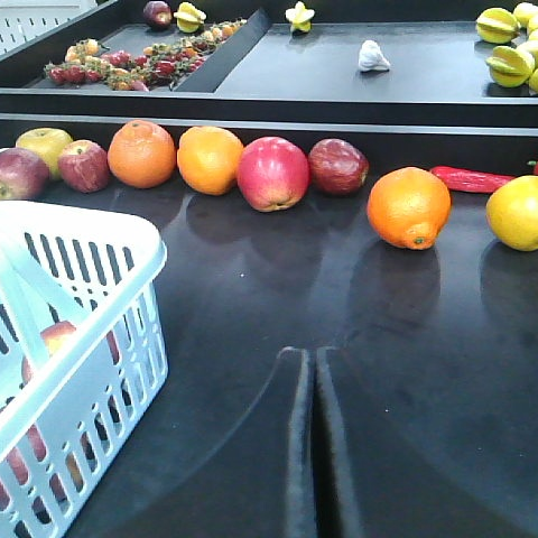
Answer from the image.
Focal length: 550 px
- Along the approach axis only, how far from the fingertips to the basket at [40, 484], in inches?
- 6.7 inches
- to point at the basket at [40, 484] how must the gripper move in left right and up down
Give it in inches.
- 6.6 inches to the left, then 7.4 inches down
